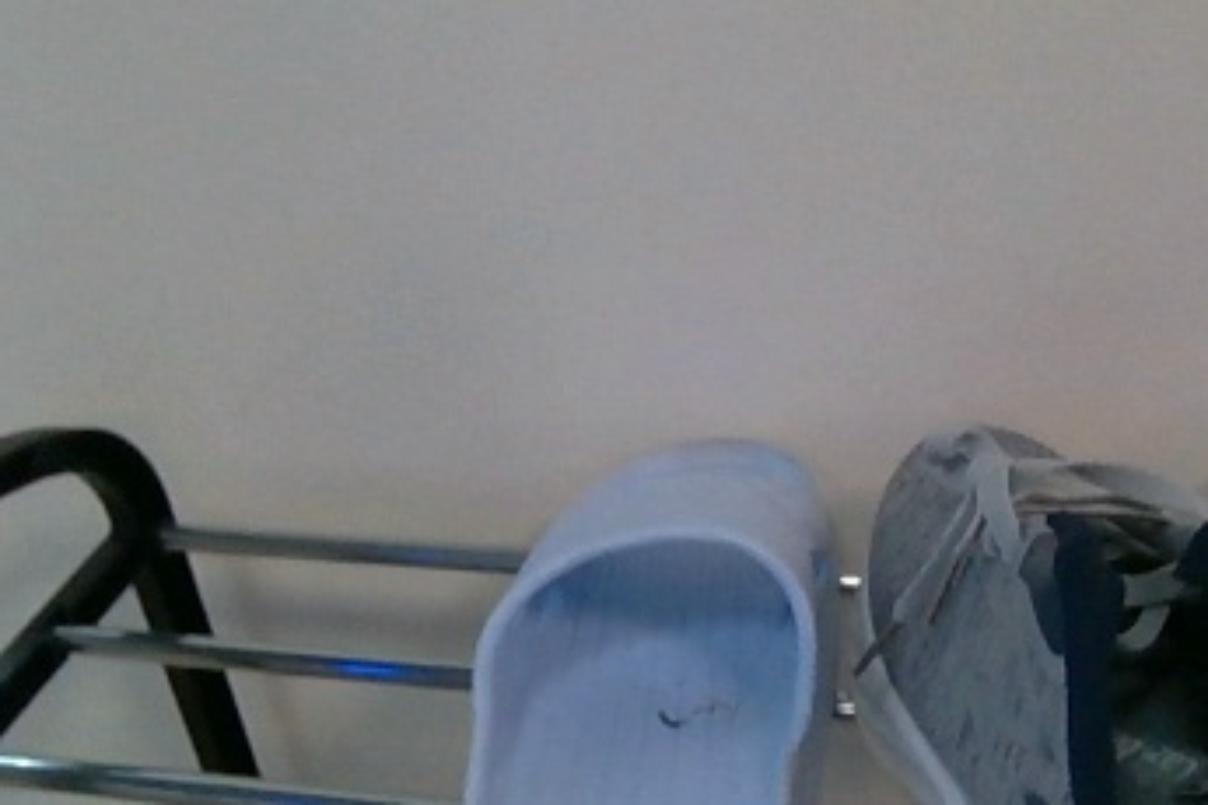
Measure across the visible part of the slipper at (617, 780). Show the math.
Actual size ~ 9.0 cm
Opposite edges: (469, 768), (815, 798)
Size in pixels = sqrt((815 - 469)**2 + (798 - 768)**2) = 347 px
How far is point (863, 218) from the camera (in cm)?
43.8
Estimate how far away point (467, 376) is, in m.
0.488
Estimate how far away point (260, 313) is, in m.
0.484
